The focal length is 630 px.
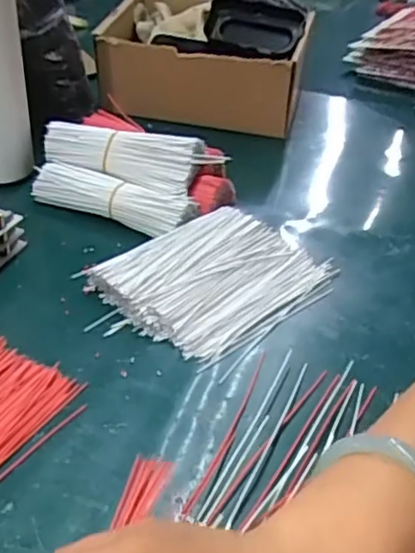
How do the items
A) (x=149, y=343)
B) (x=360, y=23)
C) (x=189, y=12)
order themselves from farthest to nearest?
(x=360, y=23)
(x=189, y=12)
(x=149, y=343)

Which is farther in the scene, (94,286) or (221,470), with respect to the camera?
(94,286)

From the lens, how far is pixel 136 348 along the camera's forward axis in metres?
0.426

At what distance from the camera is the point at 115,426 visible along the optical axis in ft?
1.209

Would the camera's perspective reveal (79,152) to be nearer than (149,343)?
No

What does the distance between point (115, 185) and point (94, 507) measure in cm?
29.8

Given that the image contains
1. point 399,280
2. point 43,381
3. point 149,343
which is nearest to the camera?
point 43,381

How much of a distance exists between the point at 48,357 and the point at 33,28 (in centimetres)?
33.3

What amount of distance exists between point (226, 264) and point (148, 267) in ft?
0.199

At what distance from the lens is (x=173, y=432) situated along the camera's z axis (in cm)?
36.8

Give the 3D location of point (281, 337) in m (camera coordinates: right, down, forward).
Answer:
(0.052, 0.043, 0.442)

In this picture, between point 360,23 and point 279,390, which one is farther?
point 360,23

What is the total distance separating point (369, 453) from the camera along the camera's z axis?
0.286 meters

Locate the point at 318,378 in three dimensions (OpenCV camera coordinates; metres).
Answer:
(0.073, 0.068, 0.413)

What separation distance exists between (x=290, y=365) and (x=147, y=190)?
207 mm

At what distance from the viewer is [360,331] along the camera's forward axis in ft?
1.497

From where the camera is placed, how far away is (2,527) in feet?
1.006

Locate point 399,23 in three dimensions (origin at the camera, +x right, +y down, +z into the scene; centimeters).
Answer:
(24.8, -32.5, 86.1)

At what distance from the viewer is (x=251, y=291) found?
18.80 inches

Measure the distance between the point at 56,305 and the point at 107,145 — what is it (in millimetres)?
174

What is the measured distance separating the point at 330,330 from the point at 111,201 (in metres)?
0.213

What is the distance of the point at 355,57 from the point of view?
0.884 metres

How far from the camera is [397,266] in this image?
52.7 centimetres
